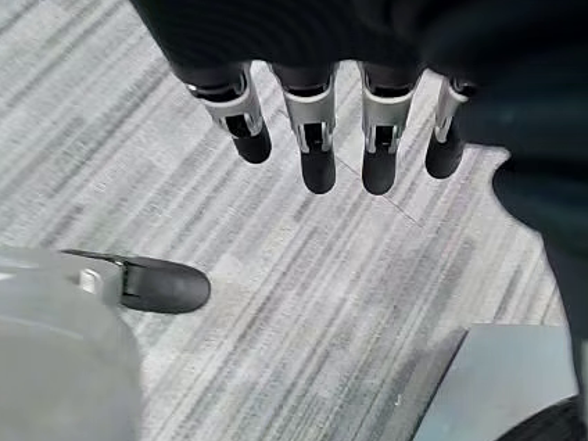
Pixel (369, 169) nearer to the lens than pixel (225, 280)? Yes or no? Yes.
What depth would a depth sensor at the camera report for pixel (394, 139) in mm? 165 millimetres.
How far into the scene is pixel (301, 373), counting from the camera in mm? 590 millimetres.
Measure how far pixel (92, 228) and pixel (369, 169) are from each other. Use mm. 468 millimetres.
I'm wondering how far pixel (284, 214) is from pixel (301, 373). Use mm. 222 millimetres.
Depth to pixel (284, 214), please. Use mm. 617 millimetres.
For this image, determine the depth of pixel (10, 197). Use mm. 553 millimetres.
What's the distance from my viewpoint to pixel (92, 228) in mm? 565 millimetres.
